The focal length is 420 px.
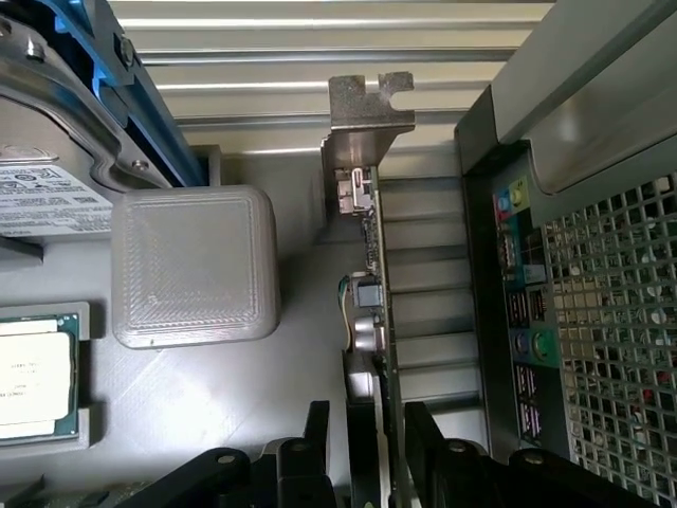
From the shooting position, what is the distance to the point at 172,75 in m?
0.23

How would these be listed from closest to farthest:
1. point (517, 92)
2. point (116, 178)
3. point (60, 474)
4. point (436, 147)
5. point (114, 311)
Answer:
1. point (114, 311)
2. point (116, 178)
3. point (517, 92)
4. point (60, 474)
5. point (436, 147)

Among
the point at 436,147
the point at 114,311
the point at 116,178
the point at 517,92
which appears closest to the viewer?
the point at 114,311

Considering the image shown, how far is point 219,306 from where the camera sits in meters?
0.07

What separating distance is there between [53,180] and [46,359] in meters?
0.10

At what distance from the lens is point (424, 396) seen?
216 millimetres

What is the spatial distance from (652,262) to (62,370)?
0.748 feet

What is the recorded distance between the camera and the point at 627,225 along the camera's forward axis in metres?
0.13

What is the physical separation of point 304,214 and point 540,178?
4.48 inches

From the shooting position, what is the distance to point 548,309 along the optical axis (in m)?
0.17

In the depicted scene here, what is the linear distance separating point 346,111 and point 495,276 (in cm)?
15.0

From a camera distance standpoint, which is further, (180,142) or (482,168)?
(482,168)

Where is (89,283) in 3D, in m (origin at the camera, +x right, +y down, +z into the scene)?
(-0.121, 0.012, 0.201)

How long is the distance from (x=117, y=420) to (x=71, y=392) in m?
0.03

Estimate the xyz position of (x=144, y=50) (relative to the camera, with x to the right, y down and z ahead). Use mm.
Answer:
(-109, -118, 233)

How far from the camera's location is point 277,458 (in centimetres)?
9.6

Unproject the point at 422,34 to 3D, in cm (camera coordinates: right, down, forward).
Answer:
(5.1, -13.6, 25.0)

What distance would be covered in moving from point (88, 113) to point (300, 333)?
5.56 inches

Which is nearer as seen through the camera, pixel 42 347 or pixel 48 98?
pixel 48 98

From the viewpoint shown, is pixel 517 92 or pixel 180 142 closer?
pixel 180 142

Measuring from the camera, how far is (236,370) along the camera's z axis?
0.670 ft

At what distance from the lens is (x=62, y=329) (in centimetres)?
18.6

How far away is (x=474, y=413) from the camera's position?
0.22 m
